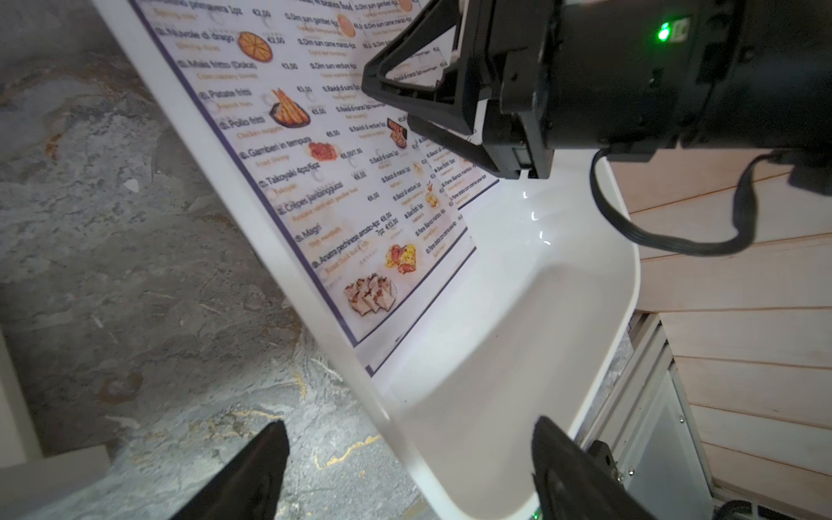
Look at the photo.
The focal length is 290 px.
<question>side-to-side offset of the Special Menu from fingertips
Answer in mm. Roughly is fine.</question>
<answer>Probably 30 mm left.</answer>
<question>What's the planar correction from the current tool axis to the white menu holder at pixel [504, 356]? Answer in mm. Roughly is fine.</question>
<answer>Go 77 mm right and 80 mm down.</answer>
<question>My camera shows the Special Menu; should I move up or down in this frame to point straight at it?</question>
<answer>Up, as the camera sees it.</answer>
